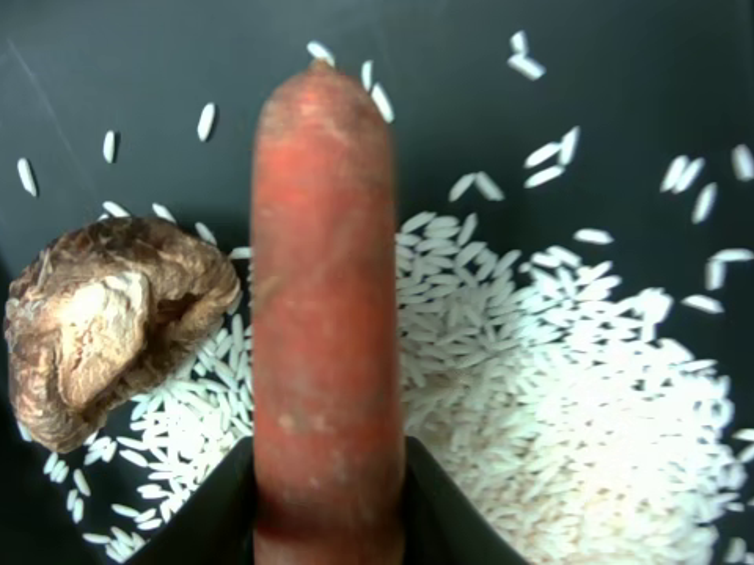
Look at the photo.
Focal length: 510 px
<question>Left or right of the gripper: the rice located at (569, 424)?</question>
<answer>I'm going with right.</answer>
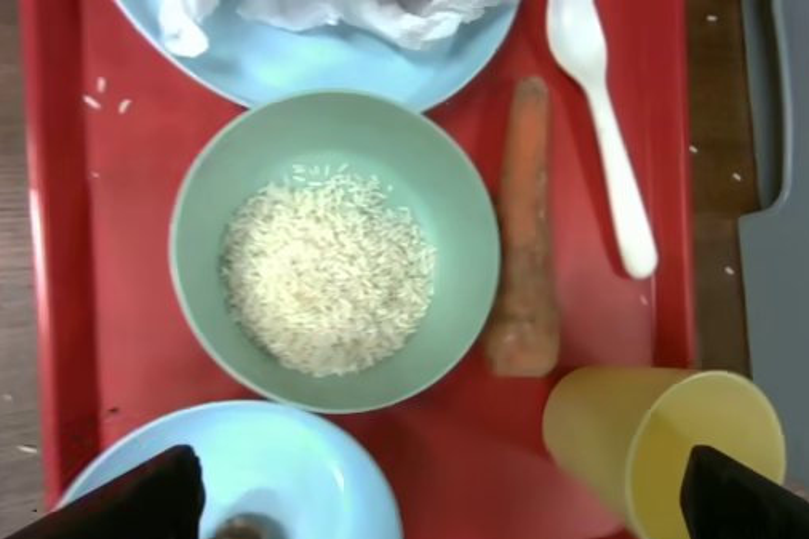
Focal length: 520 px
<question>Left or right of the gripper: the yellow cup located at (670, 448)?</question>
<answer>I'm going with right.</answer>
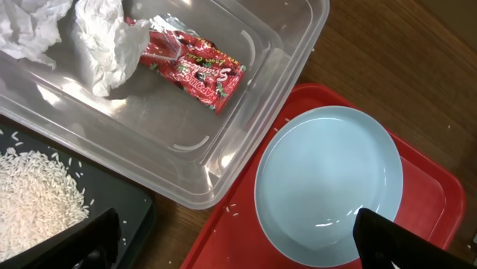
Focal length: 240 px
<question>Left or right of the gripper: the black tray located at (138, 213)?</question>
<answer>I'm going with left.</answer>
